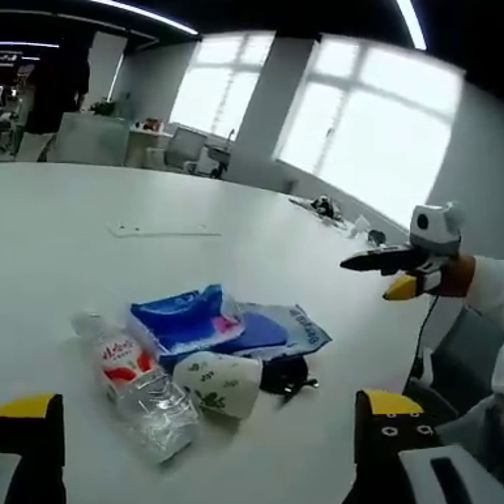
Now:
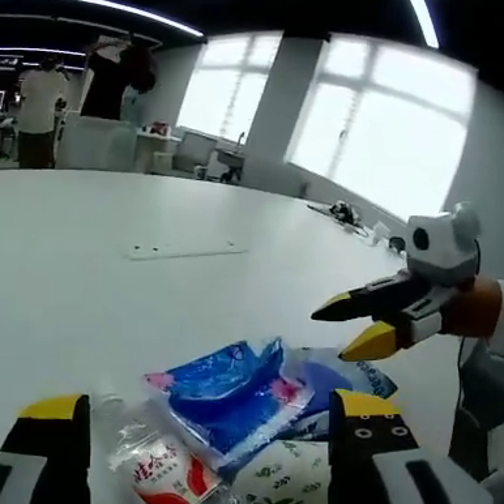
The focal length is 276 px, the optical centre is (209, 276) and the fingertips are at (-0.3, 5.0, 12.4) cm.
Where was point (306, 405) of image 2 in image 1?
[238, 336]
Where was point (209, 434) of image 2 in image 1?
[159, 339]
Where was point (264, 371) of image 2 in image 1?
[205, 305]
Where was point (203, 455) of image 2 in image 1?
[152, 350]
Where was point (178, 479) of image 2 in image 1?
[131, 360]
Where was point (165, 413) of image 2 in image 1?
[131, 326]
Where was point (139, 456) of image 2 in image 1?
[107, 343]
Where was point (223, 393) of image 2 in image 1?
[169, 312]
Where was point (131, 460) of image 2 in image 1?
[101, 346]
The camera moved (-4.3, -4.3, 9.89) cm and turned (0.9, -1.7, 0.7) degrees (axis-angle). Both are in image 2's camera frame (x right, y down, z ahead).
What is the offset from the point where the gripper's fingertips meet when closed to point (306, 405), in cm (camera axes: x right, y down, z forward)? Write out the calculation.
Match in image 1: (238, 336)
Lens distortion: too large to triangulate
Depth ≈ 22.0 cm
Right of the camera ≈ 8.8 cm
Down from the camera ≈ 11.8 cm
From the fingertips = (right, down, depth) − fingertips = (8.8, 11.8, 22.0) − (-0.3, 5.0, 12.4) = (9.1, 6.8, 9.6) cm
Between the fingers? no
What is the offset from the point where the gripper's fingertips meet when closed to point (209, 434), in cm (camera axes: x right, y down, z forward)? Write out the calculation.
Match in image 1: (159, 339)
Lens distortion: too large to triangulate
Depth ≈ 16.5 cm
Right of the camera ≈ 0.0 cm
Down from the camera ≈ 10.7 cm
From the fingertips = (right, down, depth) − fingertips = (0.0, 10.7, 16.5) − (-0.3, 5.0, 12.4) = (0.3, 5.7, 4.1) cm
Between the fingers? no
